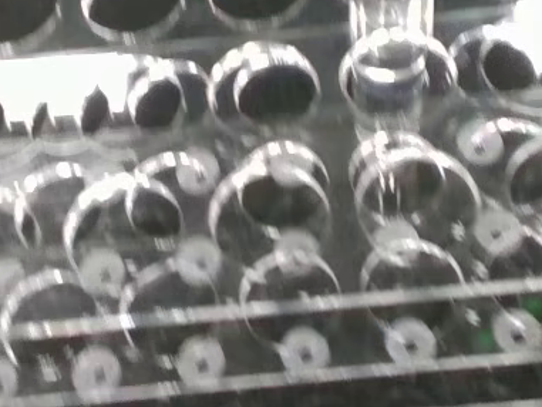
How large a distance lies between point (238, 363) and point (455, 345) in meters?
0.049

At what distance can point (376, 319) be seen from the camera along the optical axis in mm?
199

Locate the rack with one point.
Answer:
[256,310]

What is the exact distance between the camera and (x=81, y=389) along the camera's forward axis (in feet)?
0.652

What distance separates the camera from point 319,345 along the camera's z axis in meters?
0.197

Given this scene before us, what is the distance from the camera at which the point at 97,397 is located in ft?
0.650

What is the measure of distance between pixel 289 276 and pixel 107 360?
0.046 metres

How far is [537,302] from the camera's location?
19.6 cm

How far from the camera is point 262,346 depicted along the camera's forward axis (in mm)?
197

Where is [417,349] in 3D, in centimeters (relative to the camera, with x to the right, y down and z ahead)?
(3.3, 3.2, 19.3)

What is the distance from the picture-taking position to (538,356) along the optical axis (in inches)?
7.43

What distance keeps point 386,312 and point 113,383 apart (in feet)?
0.210

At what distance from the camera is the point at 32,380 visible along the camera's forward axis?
0.200m

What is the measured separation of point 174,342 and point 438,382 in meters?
0.060

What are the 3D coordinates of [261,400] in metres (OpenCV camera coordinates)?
(-0.002, 0.044, 0.196)
